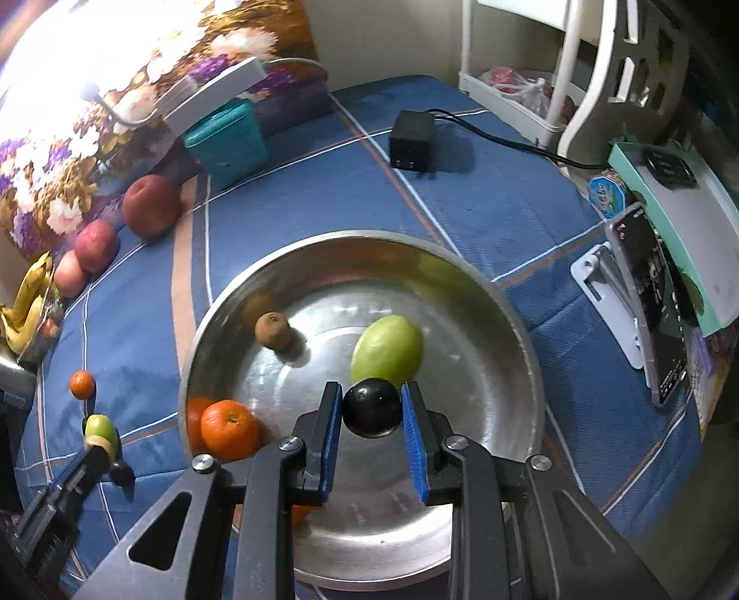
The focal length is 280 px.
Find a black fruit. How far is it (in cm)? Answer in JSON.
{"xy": [372, 407], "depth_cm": 11.2}
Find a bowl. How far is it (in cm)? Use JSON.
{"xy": [522, 337], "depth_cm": 15.2}
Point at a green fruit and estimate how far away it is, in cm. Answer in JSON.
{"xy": [388, 353], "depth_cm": 15.5}
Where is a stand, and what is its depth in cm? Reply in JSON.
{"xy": [591, 274], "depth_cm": 19.1}
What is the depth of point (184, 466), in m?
0.171
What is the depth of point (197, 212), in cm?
26.7
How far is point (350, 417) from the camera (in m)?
0.116
